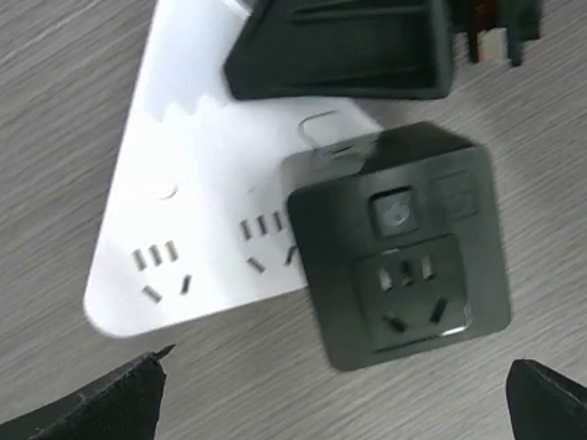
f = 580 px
If the black cube adapter at (392, 213) gets towed away from the middle of the image, which side goes last, right or left?
Answer: left
Suppose a pointer is wrongly resting on the white triangular socket at (197, 238) instead of the black cube adapter at (392, 213). To fix it, should it slide left or right in the picture?
Answer: right
Suppose you stand behind the camera facing the same way. Which shoulder, left or right, is the white triangular socket at (197, 238) closer to?
Answer: left
